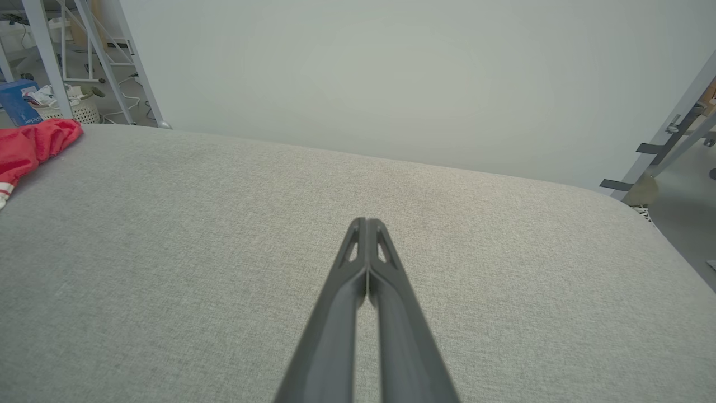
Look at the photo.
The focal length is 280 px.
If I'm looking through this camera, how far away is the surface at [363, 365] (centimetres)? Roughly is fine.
20 cm
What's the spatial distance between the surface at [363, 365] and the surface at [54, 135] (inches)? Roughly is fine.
21 in
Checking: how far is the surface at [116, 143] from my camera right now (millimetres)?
435 mm
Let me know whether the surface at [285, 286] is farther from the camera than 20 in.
no
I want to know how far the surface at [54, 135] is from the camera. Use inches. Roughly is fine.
15 in
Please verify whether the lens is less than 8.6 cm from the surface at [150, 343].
no
